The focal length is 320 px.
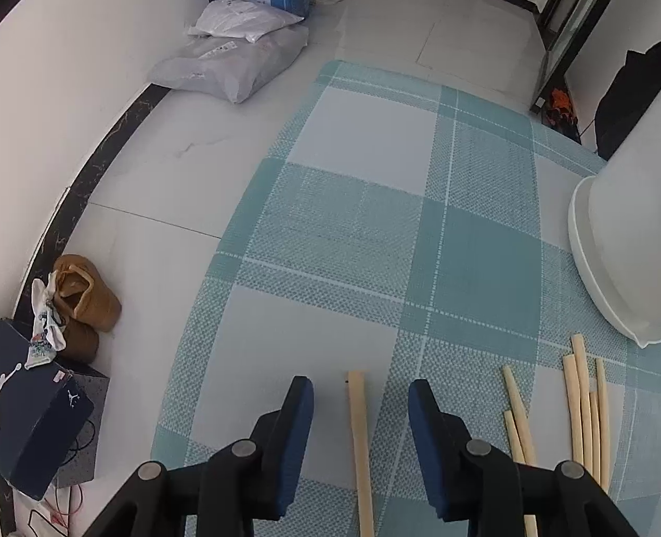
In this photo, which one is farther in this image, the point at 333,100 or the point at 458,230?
the point at 333,100

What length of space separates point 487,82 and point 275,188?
104.5cm

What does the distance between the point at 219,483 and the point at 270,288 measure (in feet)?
0.288

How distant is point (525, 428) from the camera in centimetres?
11.1

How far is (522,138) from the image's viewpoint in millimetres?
181

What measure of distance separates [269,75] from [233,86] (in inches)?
5.27

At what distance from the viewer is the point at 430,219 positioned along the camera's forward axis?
0.152 m

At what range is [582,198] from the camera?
13.9cm

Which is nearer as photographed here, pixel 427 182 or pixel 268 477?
pixel 268 477

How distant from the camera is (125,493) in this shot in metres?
0.051

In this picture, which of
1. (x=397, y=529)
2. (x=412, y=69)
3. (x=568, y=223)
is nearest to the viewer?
(x=397, y=529)

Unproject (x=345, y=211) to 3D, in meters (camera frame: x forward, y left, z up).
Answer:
(0.152, -0.007, 0.027)

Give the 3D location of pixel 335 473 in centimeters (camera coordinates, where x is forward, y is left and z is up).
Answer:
(10.8, 0.0, -8.1)

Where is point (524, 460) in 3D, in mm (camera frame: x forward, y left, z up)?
(106, -88, -85)

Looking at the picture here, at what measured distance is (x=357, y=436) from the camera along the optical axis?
4.48 inches

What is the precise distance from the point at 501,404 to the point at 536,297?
0.058m

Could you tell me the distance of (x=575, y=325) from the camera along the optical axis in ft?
0.430

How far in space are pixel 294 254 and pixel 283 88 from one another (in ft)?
2.733

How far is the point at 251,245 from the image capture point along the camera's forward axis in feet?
0.475

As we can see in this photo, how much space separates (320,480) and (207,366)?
0.218 feet

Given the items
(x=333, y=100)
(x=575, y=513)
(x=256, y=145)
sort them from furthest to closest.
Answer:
(x=256, y=145), (x=333, y=100), (x=575, y=513)

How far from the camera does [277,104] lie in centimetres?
76.9
